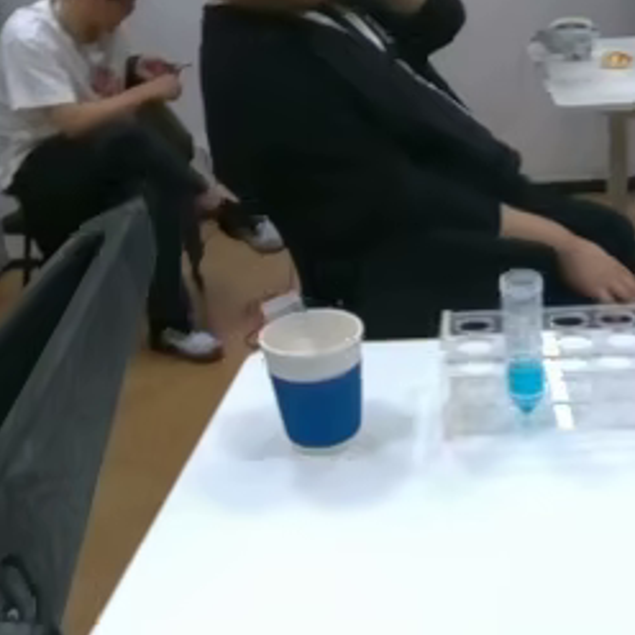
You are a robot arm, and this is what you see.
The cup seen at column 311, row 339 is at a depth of 64 centimetres.
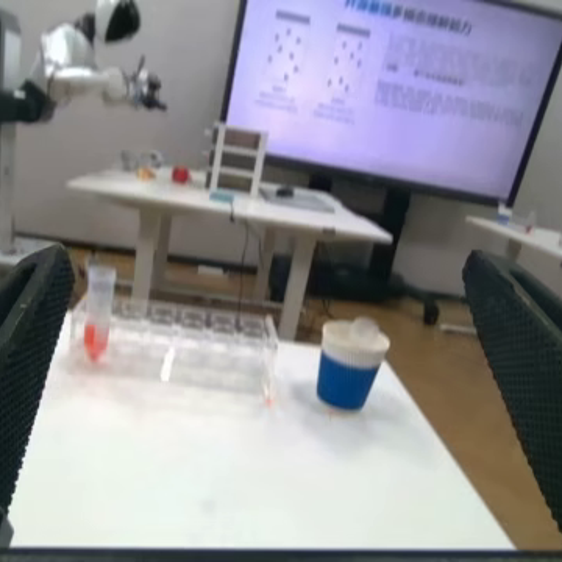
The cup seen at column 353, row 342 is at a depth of 62 centimetres.
